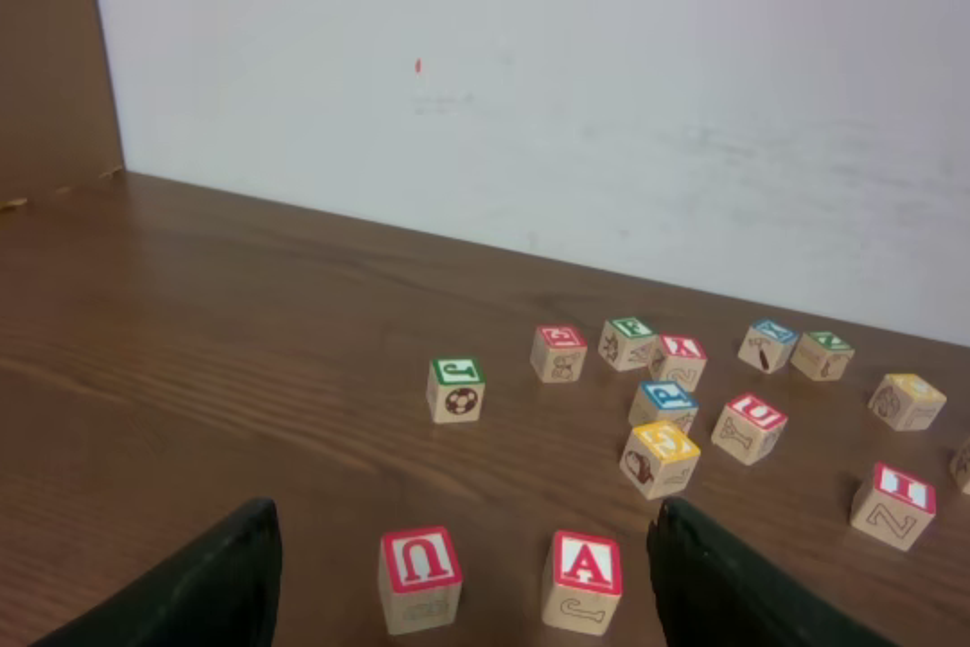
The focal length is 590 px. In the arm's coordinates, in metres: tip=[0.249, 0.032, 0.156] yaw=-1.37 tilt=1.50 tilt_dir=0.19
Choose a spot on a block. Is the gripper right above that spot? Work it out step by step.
Block: at (584, 559)
Going straight down, the gripper lands: below the picture
Error right in the picture ≈ 0.076 m
Error up in the picture ≈ 0.106 m
Picture right, in the arm's axes = (cos(yaw), sin(yaw)) = (cos(-1.37), sin(-1.37)) = (0.199, -0.980)
Picture up, in the arm's axes = (-sin(yaw), cos(yaw)) = (0.980, 0.199)
Move = error right * picture right + error up * picture up = 0.076 * (0.199, -0.980) + 0.106 * (0.980, 0.199) = (0.119, -0.053) m
Goal = tip + move = (0.249, 0.032) + (0.119, -0.053) = (0.368, -0.021) m
Length of the move = sqrt(0.119^2 + (-0.053)^2) = 0.130 m
Lined up (within 0.02 m)? 0.130 >= 0.02, so no
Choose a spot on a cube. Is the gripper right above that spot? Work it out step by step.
Cube: at (895, 500)
Going straight down, the gripper lands: below the picture
Error right in the picture ≈ 0.265 m
Error up in the picture ≈ 0.161 m
Picture right, in the arm's axes = (cos(yaw), sin(yaw)) = (cos(-1.37), sin(-1.37)) = (0.199, -0.980)
Picture up, in the arm's axes = (-sin(yaw), cos(yaw)) = (0.980, 0.199)
Move = error right * picture right + error up * picture up = 0.265 * (0.199, -0.980) + 0.161 * (0.980, 0.199) = (0.211, -0.228) m
Goal = tip + move = (0.249, 0.032) + (0.211, -0.228) = (0.460, -0.196) m
Length of the move = sqrt(0.211^2 + (-0.228)^2) = 0.311 m
Lined up (within 0.02 m)? 0.311 >= 0.02, so no
